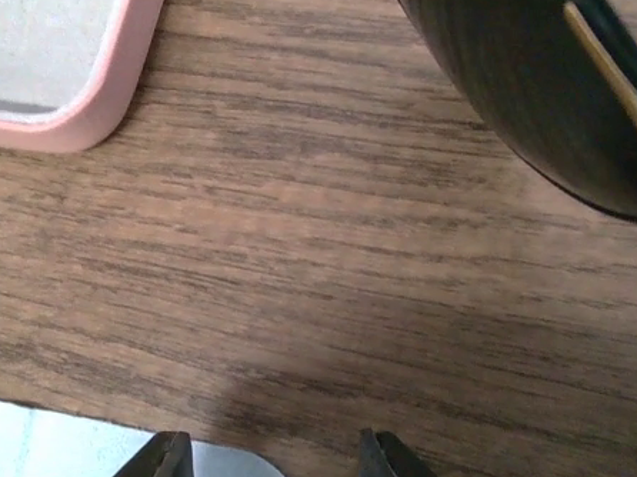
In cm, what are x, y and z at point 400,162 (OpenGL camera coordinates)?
(1.6, 1.5, -11.3)

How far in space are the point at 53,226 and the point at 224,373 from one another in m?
0.052

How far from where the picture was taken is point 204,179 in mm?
118

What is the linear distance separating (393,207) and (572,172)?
0.124ft

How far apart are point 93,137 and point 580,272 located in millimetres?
99

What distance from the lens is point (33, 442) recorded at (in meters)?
0.106

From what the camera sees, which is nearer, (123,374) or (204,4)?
(123,374)

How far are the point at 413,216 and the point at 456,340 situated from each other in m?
0.025

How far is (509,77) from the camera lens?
74 mm

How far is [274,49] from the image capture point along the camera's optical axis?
0.124 metres

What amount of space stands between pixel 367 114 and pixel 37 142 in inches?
2.74

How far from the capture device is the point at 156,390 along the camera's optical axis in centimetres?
10.6

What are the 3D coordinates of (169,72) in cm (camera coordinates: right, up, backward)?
(-3.4, 3.8, -12.6)

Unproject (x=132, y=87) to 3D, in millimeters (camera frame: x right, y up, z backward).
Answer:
(-41, 33, -120)

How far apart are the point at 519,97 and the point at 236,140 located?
0.061 m

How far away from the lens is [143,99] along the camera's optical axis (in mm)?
125

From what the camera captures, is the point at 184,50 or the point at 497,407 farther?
the point at 184,50

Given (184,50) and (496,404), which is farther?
(184,50)

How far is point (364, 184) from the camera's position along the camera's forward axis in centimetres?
11.3

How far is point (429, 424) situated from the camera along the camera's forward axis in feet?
0.326

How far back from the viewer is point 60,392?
4.27 inches
